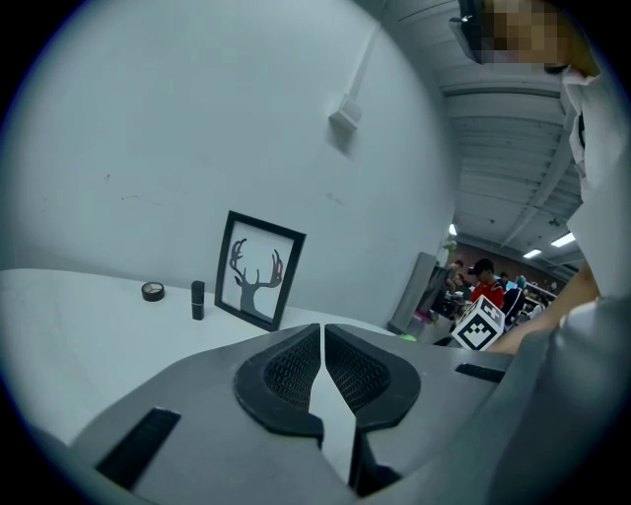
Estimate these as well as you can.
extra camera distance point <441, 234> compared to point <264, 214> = 902mm
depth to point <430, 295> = 1315mm
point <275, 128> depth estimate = 291mm
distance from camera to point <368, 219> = 558mm
